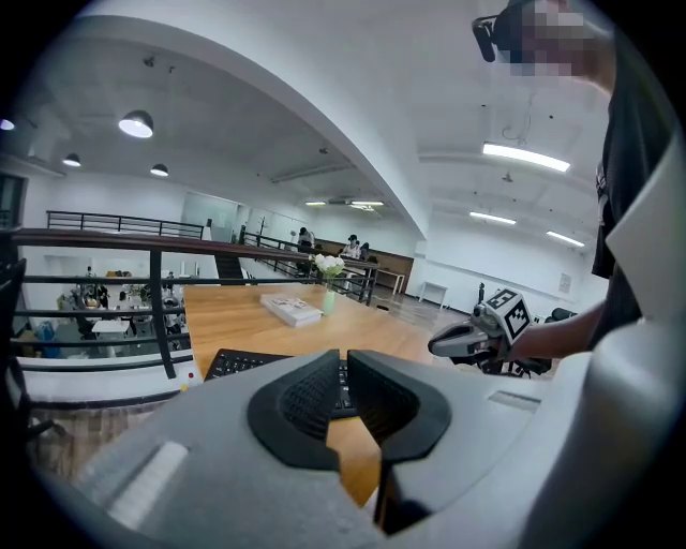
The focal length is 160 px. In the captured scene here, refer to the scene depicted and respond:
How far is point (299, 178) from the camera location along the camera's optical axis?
5.219 m

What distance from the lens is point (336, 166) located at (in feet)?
13.111

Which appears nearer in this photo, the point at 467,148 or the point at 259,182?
the point at 467,148

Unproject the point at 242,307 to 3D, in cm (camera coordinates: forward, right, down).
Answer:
(64.3, -44.3, 14.9)

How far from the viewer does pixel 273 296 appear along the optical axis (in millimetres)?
771

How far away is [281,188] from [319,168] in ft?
8.132

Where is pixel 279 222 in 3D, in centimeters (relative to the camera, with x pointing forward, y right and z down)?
(619.7, -259.9, -209.2)

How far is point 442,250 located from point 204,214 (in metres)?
8.070

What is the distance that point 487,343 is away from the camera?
0.730ft

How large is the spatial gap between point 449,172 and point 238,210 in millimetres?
6666

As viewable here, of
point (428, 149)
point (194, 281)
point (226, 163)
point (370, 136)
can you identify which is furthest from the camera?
point (226, 163)

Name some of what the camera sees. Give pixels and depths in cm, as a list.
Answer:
- keyboard (241,361): 31.8 cm

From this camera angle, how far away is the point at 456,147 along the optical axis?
2219 mm

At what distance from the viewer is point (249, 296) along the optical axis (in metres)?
0.769

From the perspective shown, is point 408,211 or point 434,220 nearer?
point 408,211

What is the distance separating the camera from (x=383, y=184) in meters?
2.143

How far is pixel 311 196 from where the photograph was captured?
21.165 feet

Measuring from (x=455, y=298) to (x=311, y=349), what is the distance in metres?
5.625
